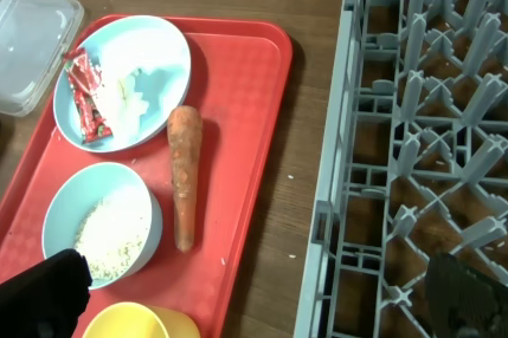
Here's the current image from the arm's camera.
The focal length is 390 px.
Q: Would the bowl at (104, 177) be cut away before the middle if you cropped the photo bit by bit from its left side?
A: yes
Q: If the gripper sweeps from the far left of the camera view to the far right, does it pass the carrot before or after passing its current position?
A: before
